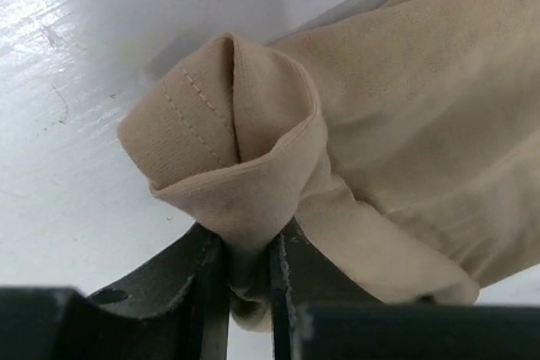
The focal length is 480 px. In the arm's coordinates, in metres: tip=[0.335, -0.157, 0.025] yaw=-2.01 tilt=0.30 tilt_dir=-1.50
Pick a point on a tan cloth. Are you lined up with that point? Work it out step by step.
Tan cloth: pixel (451, 135)
Spot straight below the gripper: (253, 208)
Error right in the image ~ 0.072 m
Error up in the image ~ 0.007 m
Image right, in the arm's axes = (cos(yaw), sin(yaw)) = (cos(-2.01), sin(-2.01)) = (-0.425, -0.905)
Image up, in the arm's axes = (-sin(yaw), cos(yaw)) = (0.905, -0.425)
Move = error right * image right + error up * image up = 0.072 * (-0.425, -0.905) + 0.007 * (0.905, -0.425) = (-0.024, -0.068) m
New position = tip + move = (0.335, -0.157) + (-0.024, -0.068) = (0.311, -0.225) m
Distance to move = sqrt((-0.024)**2 + (-0.068)**2) = 0.072 m
Lined up (within 0.02 m)? 0.072 >= 0.02, so no
